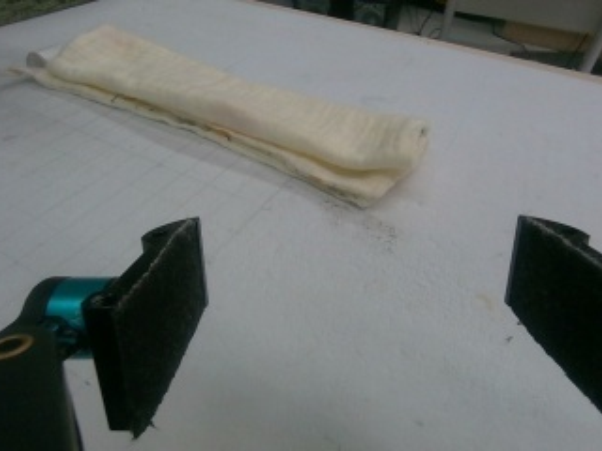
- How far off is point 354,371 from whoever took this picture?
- 163 mm.
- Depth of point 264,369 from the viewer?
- 163 mm.
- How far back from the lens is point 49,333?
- 65 mm.
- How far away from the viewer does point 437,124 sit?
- 304 mm.
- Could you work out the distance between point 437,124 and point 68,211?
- 252 mm.
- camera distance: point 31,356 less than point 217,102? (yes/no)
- Yes.
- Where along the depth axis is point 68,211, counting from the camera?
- 228 mm.
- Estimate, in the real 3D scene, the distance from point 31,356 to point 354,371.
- 125 mm.
